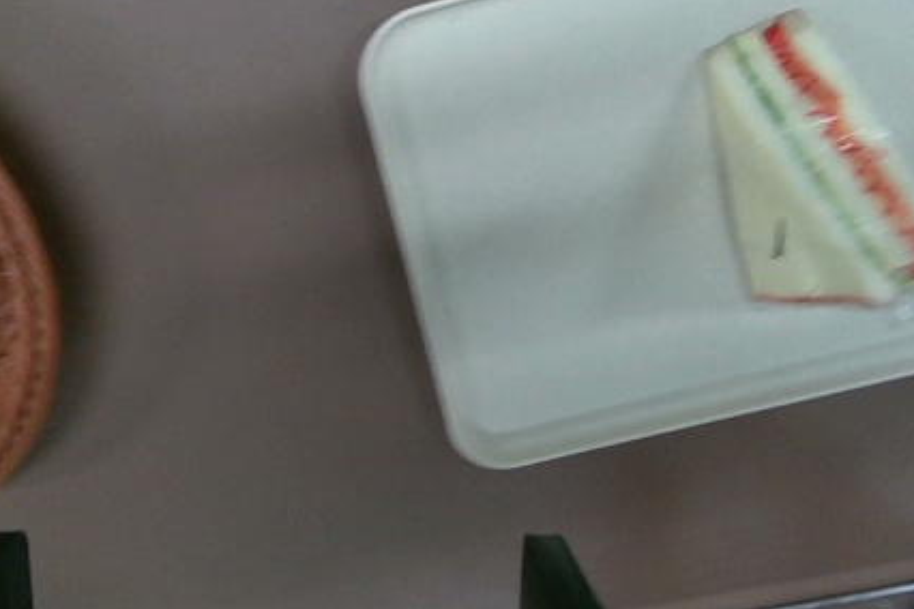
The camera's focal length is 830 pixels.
The up/down offset of the sandwich from the tool axis, in the gripper frame, is 6.7 cm up.
Depth-wise, along the approach, the sandwich lies in front of the fingers by 22.0 cm.
The z-distance from the camera to the cream tray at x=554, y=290 is 45.8 cm.
To be in line with the cream tray, the fingertips should slide 12.9 cm to the right.
In this image, the sandwich sits on the gripper's right.
